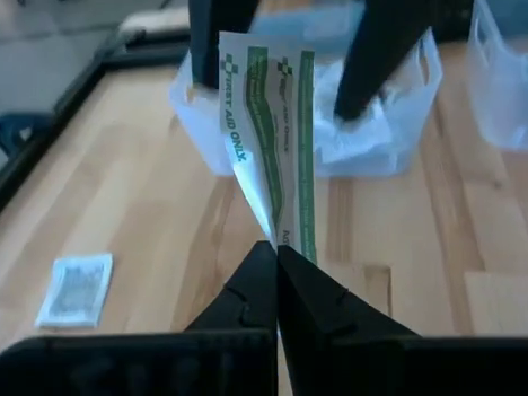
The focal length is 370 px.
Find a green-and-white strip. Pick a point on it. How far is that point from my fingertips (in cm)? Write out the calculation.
Where the fingertips would meet: at (279, 260), depth ≈ 11.0 cm
Green-and-white strip: at (270, 148), depth ≈ 10.2 cm
Forward = object depth - fingertip depth = 10.2 - 11.0 = -0.8 cm
Right of the fingertips ≈ -0.3 cm
Down from the fingertips ≈ -3.2 cm
Total distance = √(forward² + right² + down²) = √((-0.8)² + (-0.3)² + (-3.2)²) = 3.3 cm
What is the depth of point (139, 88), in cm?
46.5
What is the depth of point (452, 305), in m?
0.219
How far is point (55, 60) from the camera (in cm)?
266.7
